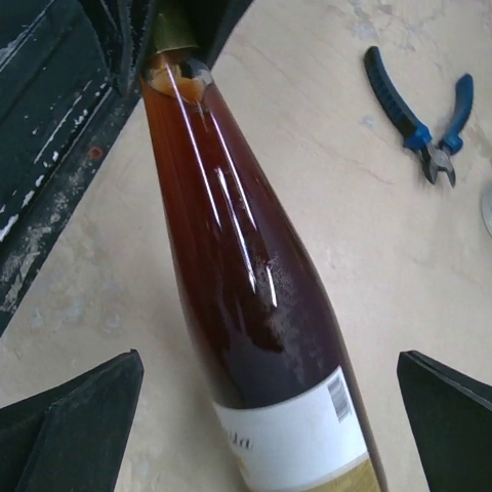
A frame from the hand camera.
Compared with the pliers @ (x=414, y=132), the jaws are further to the left in the image.
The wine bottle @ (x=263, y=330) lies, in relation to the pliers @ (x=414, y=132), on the left side of it in the image.
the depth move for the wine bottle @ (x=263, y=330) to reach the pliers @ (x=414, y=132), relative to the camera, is farther
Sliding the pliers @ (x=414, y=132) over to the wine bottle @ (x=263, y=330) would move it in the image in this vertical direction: down.
